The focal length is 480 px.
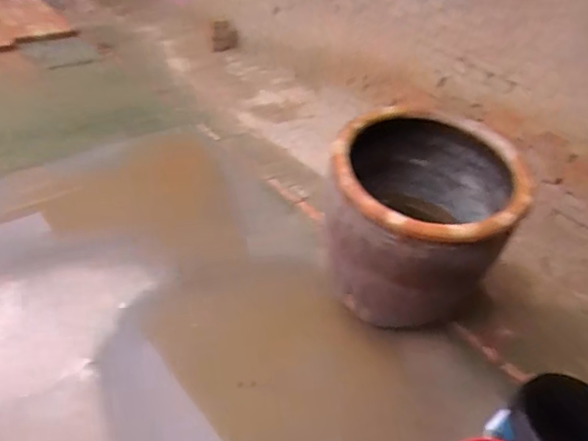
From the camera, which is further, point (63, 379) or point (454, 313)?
point (454, 313)

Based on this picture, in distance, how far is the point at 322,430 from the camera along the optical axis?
1.684m

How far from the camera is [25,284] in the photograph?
1835 millimetres

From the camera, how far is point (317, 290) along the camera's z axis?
2.046 meters

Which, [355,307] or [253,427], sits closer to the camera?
[253,427]

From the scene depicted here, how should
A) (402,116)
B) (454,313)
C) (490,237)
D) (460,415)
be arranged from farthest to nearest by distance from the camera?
(454,313) > (402,116) > (460,415) > (490,237)

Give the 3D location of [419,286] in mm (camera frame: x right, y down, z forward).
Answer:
(418, 221, 1630)

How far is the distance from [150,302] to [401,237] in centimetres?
100.0

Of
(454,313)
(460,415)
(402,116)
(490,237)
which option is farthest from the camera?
(454,313)

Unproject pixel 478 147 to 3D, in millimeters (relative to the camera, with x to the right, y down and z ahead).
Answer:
(694, -277, 1852)

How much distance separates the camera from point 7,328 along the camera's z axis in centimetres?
164.3

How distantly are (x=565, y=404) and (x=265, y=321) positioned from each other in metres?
1.039

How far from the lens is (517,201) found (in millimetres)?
1540

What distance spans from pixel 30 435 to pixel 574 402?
62.36 inches

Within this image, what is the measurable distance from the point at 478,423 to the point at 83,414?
50.29 inches

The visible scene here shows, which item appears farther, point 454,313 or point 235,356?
point 454,313

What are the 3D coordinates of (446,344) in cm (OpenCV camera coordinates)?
(57.8, 47.1, 185.9)

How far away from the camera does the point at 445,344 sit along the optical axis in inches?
73.23

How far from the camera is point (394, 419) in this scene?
168.6 cm

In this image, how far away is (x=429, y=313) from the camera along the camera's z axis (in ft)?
5.777

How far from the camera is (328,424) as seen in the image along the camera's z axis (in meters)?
1.695

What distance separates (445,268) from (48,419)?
132.5cm

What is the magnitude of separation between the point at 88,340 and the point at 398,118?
137.1 centimetres
